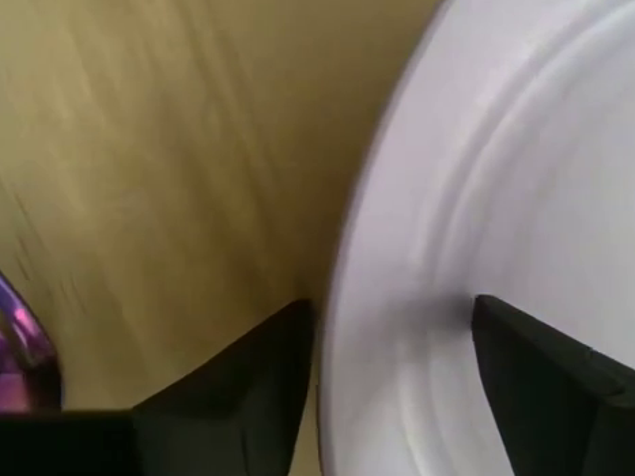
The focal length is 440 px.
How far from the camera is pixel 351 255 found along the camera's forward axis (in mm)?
80

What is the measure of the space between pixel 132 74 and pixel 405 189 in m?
0.056

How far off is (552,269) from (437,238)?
33 mm

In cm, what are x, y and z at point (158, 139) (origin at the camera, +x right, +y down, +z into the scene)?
(-3.1, -1.9, 8.8)

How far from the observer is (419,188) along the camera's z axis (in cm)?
8.2

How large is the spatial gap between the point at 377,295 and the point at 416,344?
0.017m

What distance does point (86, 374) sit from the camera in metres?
0.094

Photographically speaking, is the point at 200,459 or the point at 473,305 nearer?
the point at 200,459

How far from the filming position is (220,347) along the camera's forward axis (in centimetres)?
9.7

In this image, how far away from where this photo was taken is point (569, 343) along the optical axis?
7.3 centimetres

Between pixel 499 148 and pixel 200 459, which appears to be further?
pixel 499 148

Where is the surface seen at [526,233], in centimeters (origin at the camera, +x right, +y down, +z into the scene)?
(4.7, -0.1, 9.5)

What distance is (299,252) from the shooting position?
96 millimetres

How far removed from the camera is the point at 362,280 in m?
0.082

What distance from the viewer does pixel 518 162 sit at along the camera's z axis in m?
0.091

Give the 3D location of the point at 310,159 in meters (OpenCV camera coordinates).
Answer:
(-0.001, -0.016, 0.093)

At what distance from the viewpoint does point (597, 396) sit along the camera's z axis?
5.6 centimetres

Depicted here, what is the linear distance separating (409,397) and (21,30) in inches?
4.04

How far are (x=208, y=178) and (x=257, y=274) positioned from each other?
0.022 meters

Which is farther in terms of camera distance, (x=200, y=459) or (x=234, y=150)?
(x=234, y=150)

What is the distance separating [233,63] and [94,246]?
45mm
